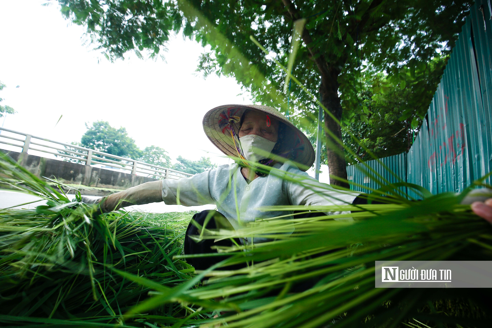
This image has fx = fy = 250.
Prompt: Say the depth of the white face mask located at (256, 147).
Response: 0.908 metres.

